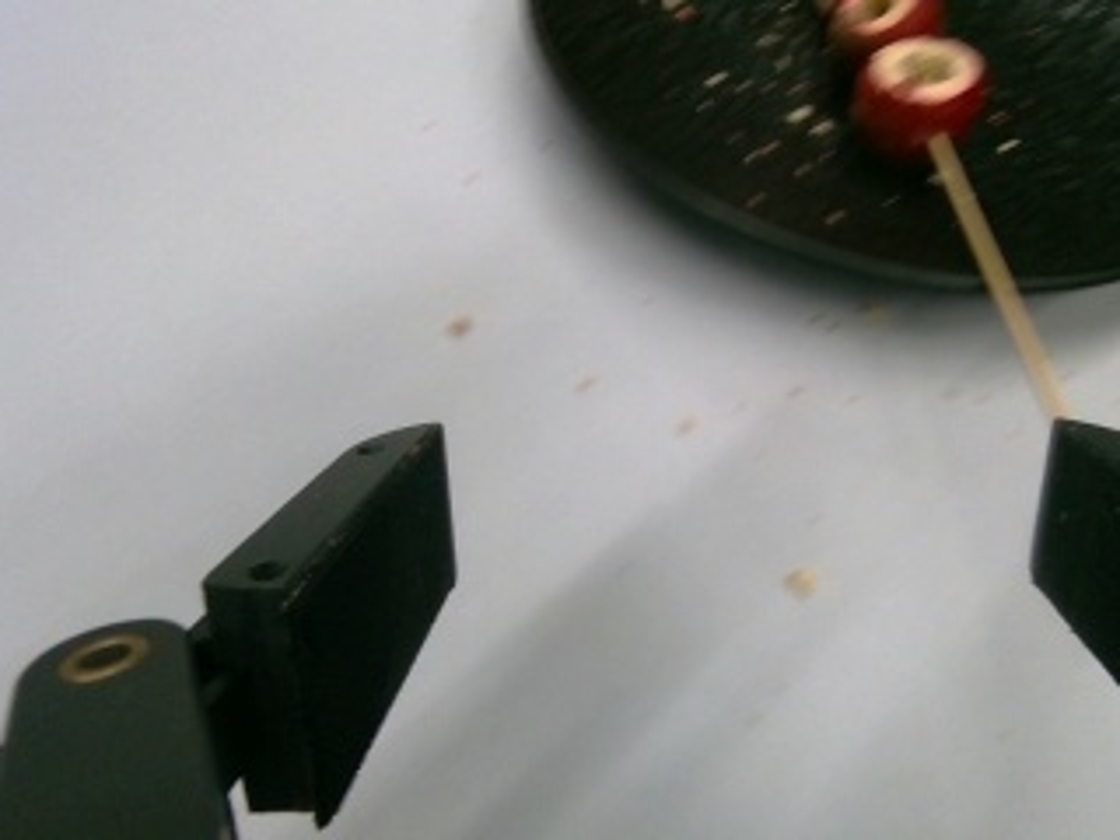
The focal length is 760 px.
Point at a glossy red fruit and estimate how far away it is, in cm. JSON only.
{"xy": [922, 78], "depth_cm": 19.3}
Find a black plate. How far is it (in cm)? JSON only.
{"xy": [1111, 148], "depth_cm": 20.7}
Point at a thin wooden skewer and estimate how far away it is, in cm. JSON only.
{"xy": [943, 148], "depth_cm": 19.4}
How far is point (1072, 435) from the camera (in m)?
0.09
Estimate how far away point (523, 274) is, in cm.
18.2
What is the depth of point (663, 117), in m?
0.19
